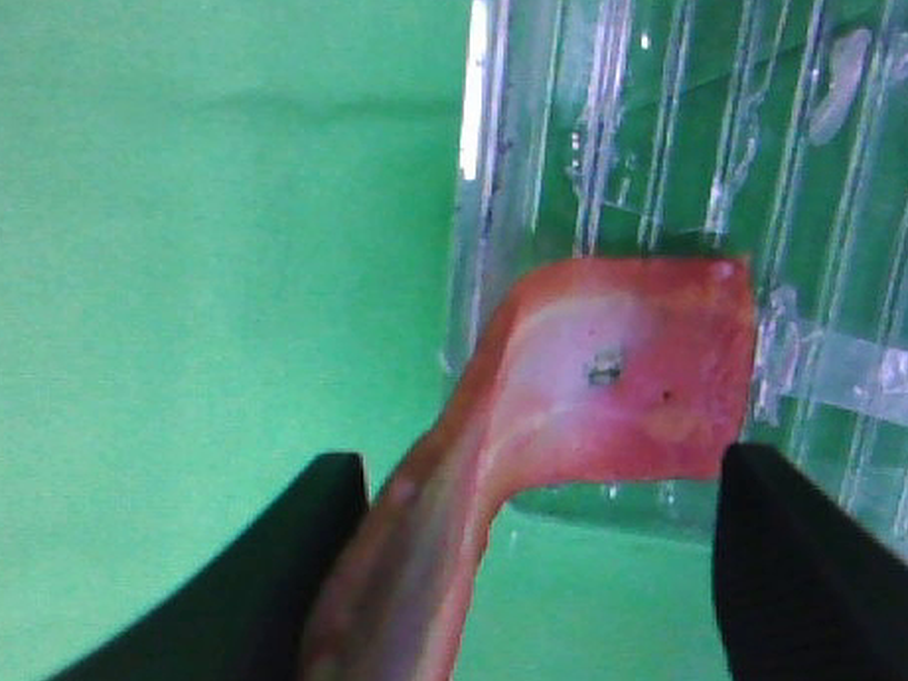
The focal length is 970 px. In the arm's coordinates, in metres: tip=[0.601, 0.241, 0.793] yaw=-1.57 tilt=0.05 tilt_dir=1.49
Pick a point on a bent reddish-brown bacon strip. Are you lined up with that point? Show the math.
Bent reddish-brown bacon strip: pixel (601, 387)
Going straight down, the gripper lands at: (547, 346)
Gap right in the picture ≈ 0.010 m
Gap up in the picture ≈ -0.010 m
Picture right, in the arm's axes = (cos(yaw), sin(yaw)) = (cos(-1.57), sin(-1.57)) = (0.001, -1.000)
Picture up, in the arm's axes = (-sin(yaw), cos(yaw)) = (1.000, 0.001)
Move = gap right × picture right + gap up × picture up = 0.010 × (0.001, -1.000) + (-0.010) × (1.000, 0.001) = (-0.010, -0.010) m
New position = tip + move = (0.601, 0.241) + (-0.010, -0.010) = (0.591, 0.231) m
Distance to move = √((-0.010)² + (-0.010)²) = 0.014 m
Lined up (within 0.02 m)? 0.014 < 0.02, so yes
